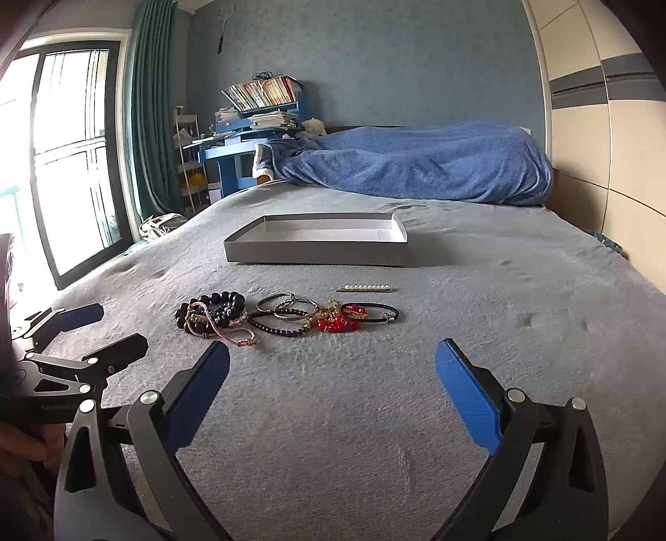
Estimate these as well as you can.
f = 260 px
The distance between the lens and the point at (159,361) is 20 centimetres.
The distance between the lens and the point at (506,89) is 117 centimetres.
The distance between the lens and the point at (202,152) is 159 centimetres.
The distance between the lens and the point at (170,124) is 165 centimetres.
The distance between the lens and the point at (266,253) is 39 centimetres.
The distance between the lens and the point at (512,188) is 77 centimetres.
